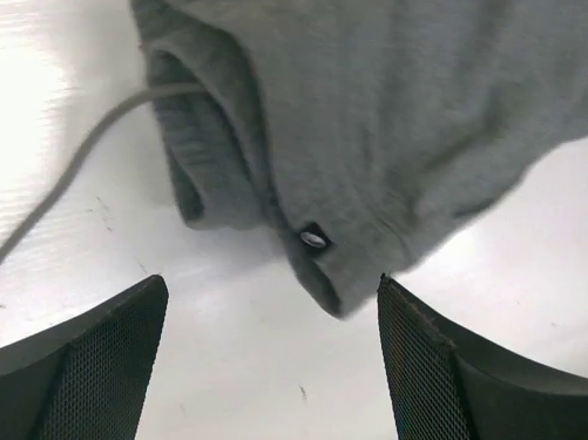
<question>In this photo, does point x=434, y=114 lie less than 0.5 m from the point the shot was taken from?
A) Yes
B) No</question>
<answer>A)</answer>
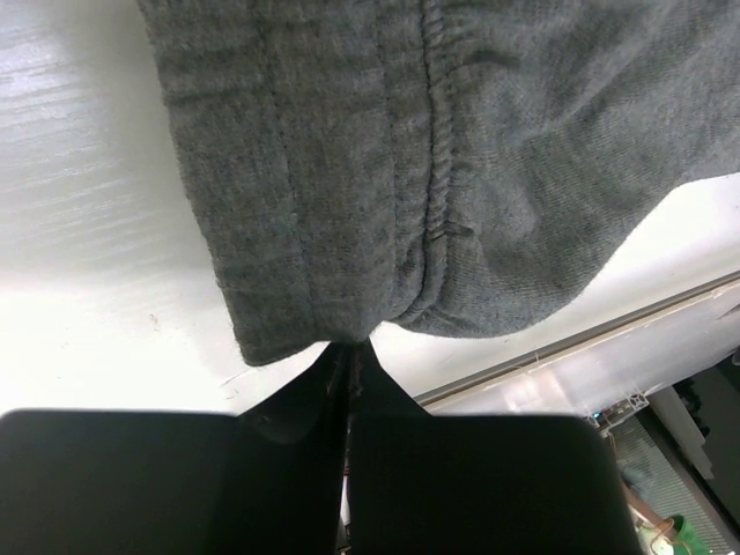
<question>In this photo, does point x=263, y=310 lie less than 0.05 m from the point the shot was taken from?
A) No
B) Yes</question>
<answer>A)</answer>
